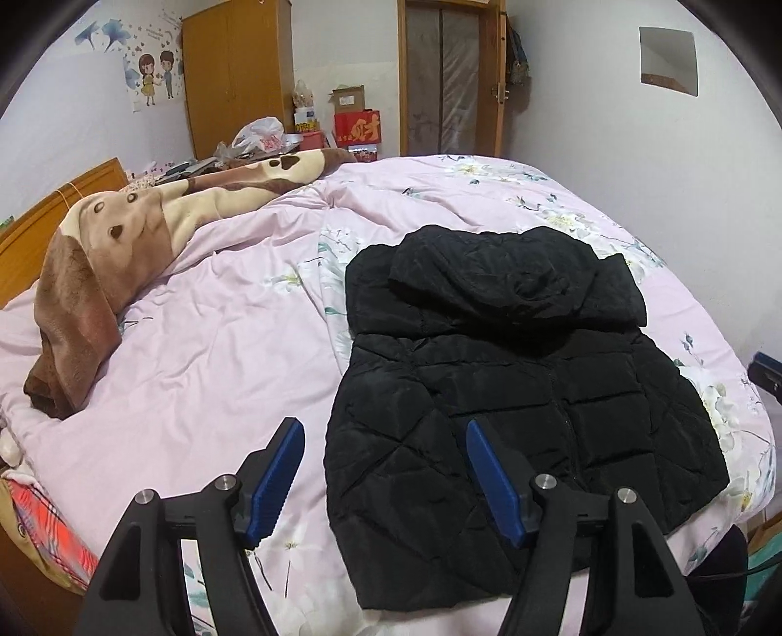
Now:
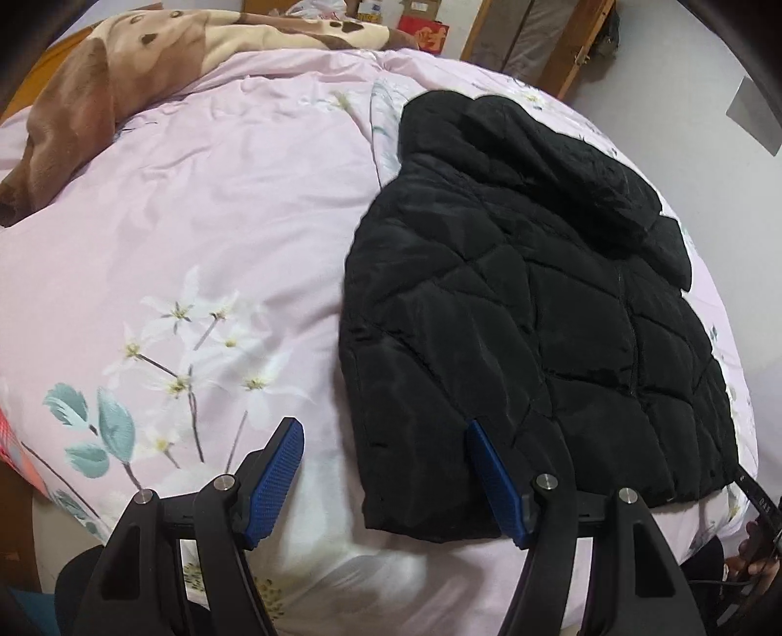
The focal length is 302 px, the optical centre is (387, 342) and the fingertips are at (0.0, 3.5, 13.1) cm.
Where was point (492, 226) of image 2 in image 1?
[422, 394]
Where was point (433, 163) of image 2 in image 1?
[374, 341]
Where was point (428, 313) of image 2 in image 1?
[374, 495]
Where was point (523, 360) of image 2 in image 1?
[452, 499]
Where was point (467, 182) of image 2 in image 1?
[404, 348]
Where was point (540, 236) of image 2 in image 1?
[466, 383]
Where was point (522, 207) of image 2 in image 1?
[453, 353]
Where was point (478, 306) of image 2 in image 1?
[410, 478]
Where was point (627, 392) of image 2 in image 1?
[567, 479]
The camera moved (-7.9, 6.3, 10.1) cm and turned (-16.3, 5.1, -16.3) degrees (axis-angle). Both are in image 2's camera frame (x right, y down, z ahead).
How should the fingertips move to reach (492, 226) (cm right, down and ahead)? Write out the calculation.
Same point in image 1: (422, 394)
Lens distortion: too large to triangulate
Depth by eye ~ 21.1 cm
Right of the camera ~ 8.1 cm
Down from the camera ~ -8.9 cm
From the fingertips = (right, down, depth) - fingertips = (8.1, -8.9, 21.1) - (0.0, 3.5, 13.1) = (8.1, -12.4, 8.0) cm
If I closed now, would that point be between the fingertips? no
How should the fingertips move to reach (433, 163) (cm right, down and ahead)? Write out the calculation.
Same point in image 1: (374, 341)
Lens distortion: too large to triangulate
Depth by eye ~ 25.8 cm
Right of the camera ~ 4.5 cm
Down from the camera ~ -17.7 cm
From the fingertips = (right, down, depth) - fingertips = (4.5, -17.7, 25.8) - (0.0, 3.5, 13.1) = (4.5, -21.2, 12.7) cm
If I closed now, would that point be between the fingertips? no
